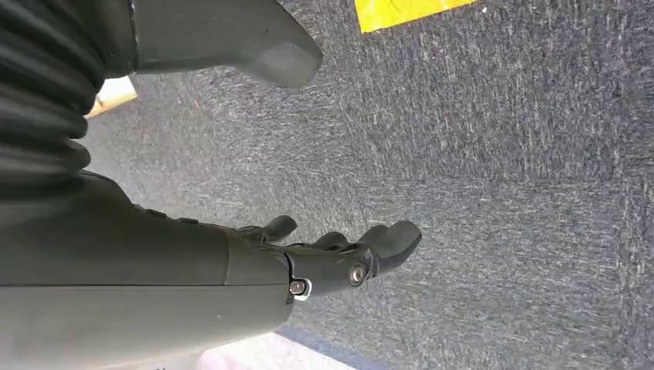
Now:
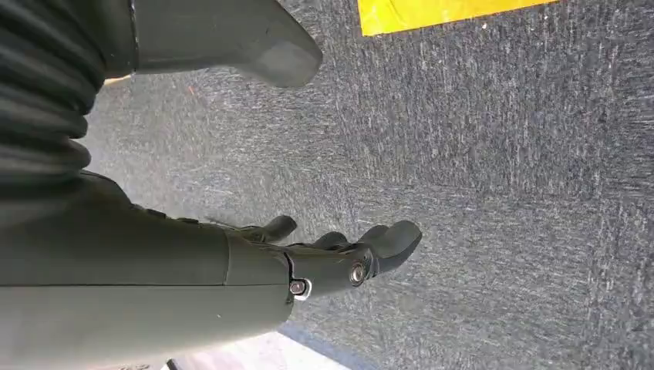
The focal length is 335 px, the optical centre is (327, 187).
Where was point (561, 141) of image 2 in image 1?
[574, 120]
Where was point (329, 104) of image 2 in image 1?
[333, 105]
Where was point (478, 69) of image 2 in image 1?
[481, 55]
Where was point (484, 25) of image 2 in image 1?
[484, 9]
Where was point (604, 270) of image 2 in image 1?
[633, 253]
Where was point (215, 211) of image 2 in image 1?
[227, 223]
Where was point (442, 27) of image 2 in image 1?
[441, 15]
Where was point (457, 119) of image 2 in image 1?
[464, 108]
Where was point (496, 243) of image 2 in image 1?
[515, 233]
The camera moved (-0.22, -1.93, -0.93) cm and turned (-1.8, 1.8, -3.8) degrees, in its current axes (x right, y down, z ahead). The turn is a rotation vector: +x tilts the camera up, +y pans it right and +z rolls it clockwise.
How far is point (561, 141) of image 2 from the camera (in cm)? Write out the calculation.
In image 1: (574, 120)
Lens distortion: small
Corrected for the turn = (574, 120) rotated by (1.8, -1.8, 3.8) degrees = (564, 127)
Disparity in y = 127 - 141 = -14 px
Pixels from centre = 127 - 187 = -60 px
Depth = (focal length · move down - pixels from centre · move ahead) / disparity = (335 · (-1.93) - (-60) · (-0.93)) / (-14) = (-646.55 - 55.8) / (-14) = -702.35 / (-14) = 50.2 cm
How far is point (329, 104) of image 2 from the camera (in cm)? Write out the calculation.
In image 1: (333, 105)
Lens distortion: small
Corrected for the turn = (333, 105) rotated by (1.8, -1.8, 3.8) degrees = (328, 94)
Disparity in y = 94 - 104 = -10 px
Pixels from centre = 94 - 187 = -93 px
Depth = (focal length · move down - pixels from centre · move ahead) / disparity = (335 · (-1.93) - (-93) · (-0.93)) / (-10) = (-646.55 - 86.49) / (-10) = -733.04 / (-10) = 73.3 cm
